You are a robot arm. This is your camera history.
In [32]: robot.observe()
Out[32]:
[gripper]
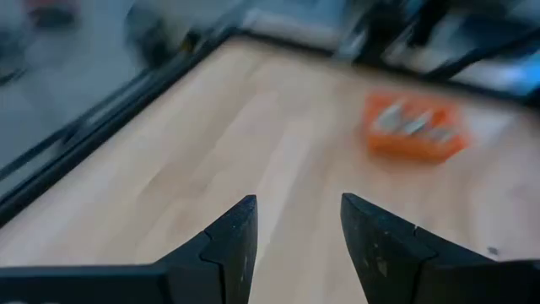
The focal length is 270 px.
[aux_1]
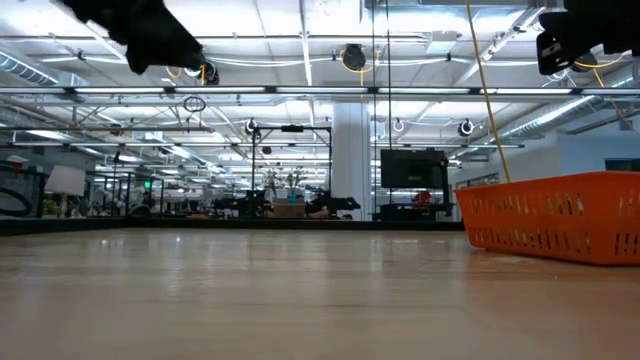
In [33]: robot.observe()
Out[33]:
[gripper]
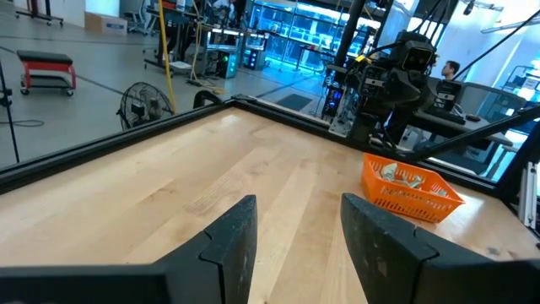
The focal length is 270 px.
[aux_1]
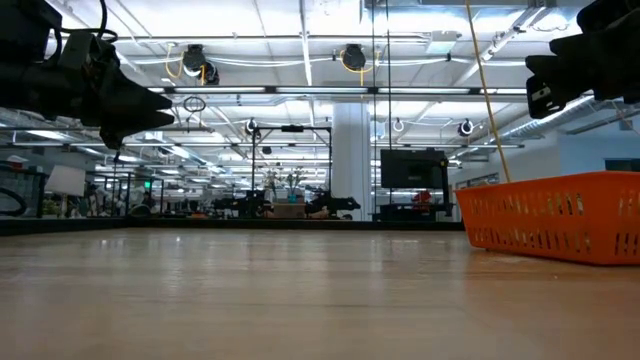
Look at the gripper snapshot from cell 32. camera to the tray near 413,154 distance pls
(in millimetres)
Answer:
449 mm.
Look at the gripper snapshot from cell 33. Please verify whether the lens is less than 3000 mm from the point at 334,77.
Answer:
Yes.
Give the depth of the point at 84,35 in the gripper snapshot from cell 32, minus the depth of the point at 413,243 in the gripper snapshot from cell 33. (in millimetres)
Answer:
2347 mm.
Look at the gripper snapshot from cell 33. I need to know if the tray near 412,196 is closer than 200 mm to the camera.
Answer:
No.
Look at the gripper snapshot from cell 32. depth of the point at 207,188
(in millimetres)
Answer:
384 mm.
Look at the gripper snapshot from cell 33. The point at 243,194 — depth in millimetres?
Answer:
405 mm.
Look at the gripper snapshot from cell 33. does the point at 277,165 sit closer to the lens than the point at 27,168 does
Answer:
No.
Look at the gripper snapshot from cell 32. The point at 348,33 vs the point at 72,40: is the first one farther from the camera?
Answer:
No.
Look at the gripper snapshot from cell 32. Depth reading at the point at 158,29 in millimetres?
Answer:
1565 mm.
